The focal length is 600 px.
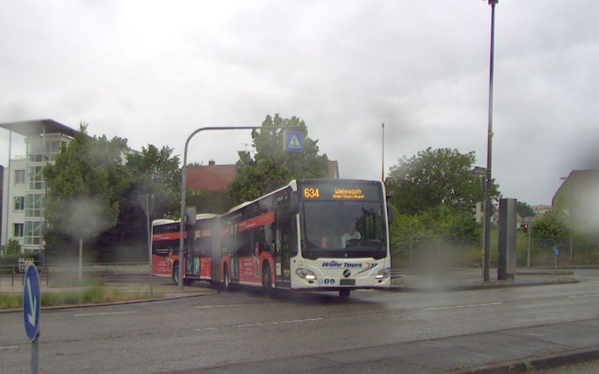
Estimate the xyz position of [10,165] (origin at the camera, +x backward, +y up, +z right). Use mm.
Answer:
(-70625, 2771, -36016)

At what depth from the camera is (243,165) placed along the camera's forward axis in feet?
147

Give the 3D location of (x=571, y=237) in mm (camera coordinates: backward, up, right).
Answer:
(-44685, -3413, 18249)

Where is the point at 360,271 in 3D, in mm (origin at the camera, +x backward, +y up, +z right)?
(-15250, -2016, 1457)

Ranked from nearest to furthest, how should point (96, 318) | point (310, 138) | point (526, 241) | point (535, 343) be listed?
point (535, 343) < point (96, 318) < point (526, 241) < point (310, 138)

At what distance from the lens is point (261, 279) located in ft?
57.9

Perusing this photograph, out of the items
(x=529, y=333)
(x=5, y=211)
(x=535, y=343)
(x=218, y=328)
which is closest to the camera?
(x=535, y=343)

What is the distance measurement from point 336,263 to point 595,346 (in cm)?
727

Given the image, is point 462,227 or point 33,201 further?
point 33,201

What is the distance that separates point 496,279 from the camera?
2146cm

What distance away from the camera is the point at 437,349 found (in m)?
7.31

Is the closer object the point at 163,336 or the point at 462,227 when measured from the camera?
the point at 163,336

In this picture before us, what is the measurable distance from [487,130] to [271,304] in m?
13.1

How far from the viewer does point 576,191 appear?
8037 centimetres

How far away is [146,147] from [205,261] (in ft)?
145

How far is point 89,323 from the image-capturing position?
382 inches

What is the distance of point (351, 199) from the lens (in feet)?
50.6

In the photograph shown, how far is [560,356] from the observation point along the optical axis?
306 inches

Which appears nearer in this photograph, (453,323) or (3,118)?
(453,323)

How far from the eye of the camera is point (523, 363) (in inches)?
286

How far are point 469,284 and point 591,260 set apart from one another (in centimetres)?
2467

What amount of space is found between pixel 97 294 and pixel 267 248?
495 cm

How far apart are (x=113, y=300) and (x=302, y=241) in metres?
5.10
